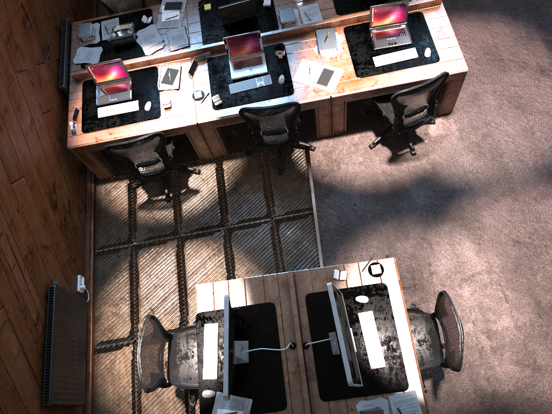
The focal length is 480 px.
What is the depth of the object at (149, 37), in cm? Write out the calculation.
Endpoints: (138, 42), (158, 32)
Physical size ≈ 25.7 cm
Size in pixels = √((158 - 138)² + (42 - 32)²) = 22 px
Depth = focal length · physical size / size in pixels = 480 · 25.7 / 22 = 560.7 cm
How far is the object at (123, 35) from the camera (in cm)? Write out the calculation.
Endpoints: (107, 39), (135, 32)
Physical size ≈ 32.0 cm
Size in pixels = √((135 - 107)² + (39 - 32)²) = 29 px
Depth = focal length · physical size / size in pixels = 480 · 32.0 / 29 = 529.7 cm
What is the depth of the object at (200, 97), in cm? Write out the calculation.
Endpoints: (192, 94), (209, 94)
Physical size ≈ 17.4 cm
Size in pixels = 209 - 192 = 17 px
Depth = focal length · physical size / size in pixels = 480 · 17.4 / 17 = 491.3 cm
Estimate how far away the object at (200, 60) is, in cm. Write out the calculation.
Endpoints: (210, 52), (188, 75)
Physical size ≈ 33.5 cm
Size in pixels = √((210 - 188)² + (75 - 52)²) = 32 px
Depth = focal length · physical size / size in pixels = 480 · 33.5 / 32 = 502.5 cm
